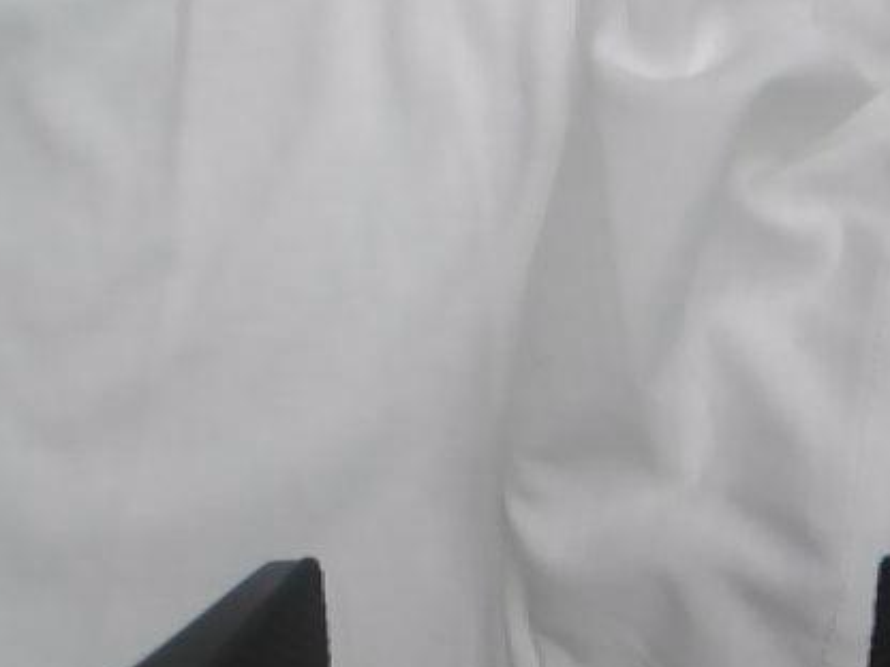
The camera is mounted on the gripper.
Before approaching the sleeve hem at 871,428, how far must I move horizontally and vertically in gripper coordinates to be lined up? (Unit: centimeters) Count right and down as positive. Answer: [+6.1, +2.1]
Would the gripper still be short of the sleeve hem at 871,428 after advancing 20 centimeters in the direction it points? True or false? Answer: False
